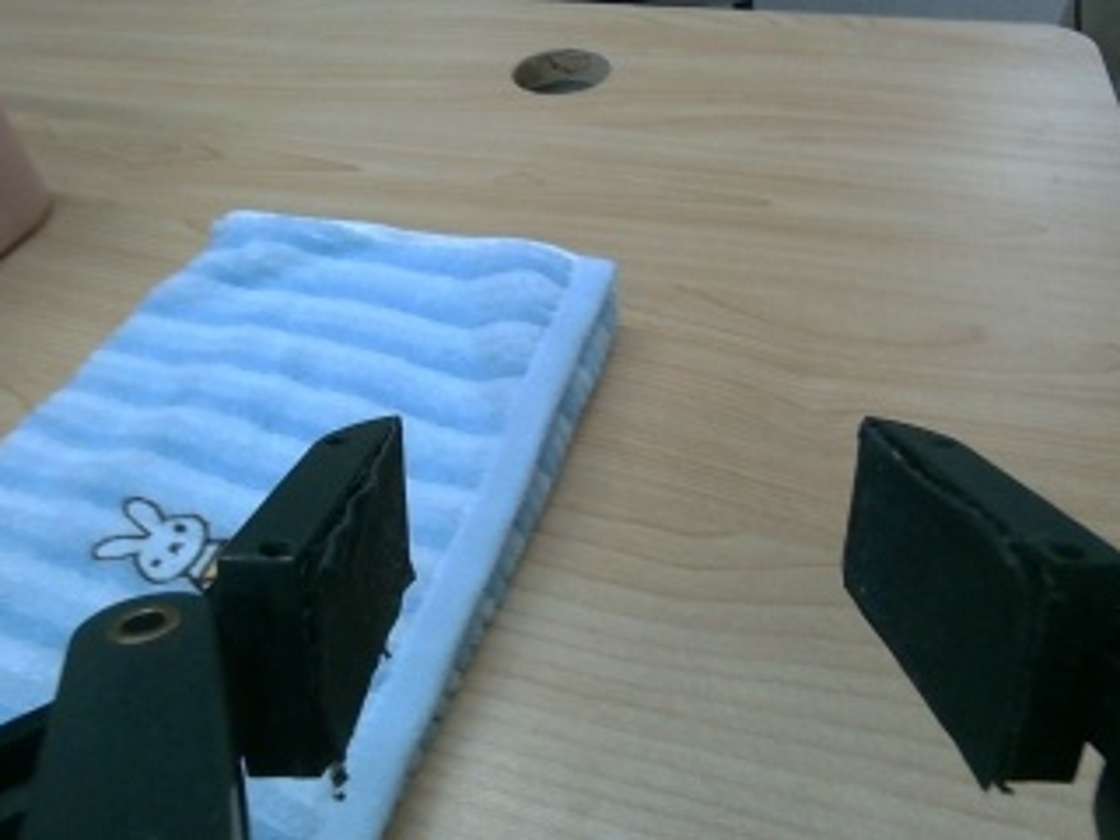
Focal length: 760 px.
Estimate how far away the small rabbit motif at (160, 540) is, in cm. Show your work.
True size ≈ 1.7 cm
Endpoints: (147, 580), (168, 517)
Size in the image = √((168 - 147)² + (580 - 517)²) = 66 px
Distance = focal length × true size / size in the image = 760 × 1.7 / 66 = 19.6 cm
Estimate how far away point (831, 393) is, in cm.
22.5
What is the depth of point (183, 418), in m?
0.215
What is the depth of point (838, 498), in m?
0.201
